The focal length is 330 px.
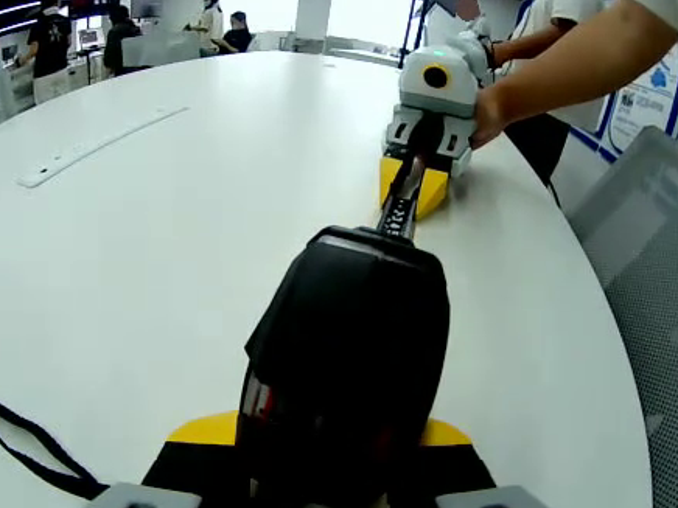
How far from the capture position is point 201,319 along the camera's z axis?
0.156 m

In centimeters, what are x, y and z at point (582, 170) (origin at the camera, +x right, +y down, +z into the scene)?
(155.3, -55.2, 162.1)

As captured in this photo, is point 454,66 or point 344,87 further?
point 344,87

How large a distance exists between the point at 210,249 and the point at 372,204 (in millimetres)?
140

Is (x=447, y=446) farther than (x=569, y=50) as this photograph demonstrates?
No

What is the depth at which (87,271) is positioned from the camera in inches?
6.48

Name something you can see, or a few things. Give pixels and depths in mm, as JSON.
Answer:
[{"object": "case", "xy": [349, 364], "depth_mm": 66}]

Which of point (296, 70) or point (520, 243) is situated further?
point (296, 70)

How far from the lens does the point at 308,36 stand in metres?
4.743

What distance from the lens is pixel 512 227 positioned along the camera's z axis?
0.292 m

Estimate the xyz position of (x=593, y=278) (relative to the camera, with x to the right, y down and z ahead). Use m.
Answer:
(0.250, 0.021, 0.250)

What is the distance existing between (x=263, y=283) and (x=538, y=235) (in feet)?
0.901

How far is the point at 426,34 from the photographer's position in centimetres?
183.9

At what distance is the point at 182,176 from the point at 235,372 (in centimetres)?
20.8

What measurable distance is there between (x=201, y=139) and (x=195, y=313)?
0.878 feet

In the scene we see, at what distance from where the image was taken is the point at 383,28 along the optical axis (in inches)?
174.86

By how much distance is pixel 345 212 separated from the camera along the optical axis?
0.259 meters

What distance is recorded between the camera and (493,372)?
15.7 cm
